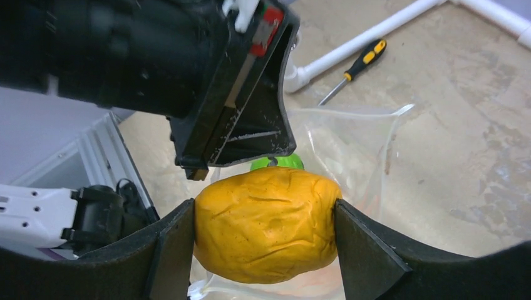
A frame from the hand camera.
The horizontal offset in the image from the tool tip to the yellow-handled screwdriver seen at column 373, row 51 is 188 mm right.
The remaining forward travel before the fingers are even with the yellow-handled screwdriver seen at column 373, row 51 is 384 mm.
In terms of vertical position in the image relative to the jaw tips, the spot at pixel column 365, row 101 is further up.
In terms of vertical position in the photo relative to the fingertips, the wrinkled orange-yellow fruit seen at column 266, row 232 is further down.
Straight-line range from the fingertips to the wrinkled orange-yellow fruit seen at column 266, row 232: 34 mm.
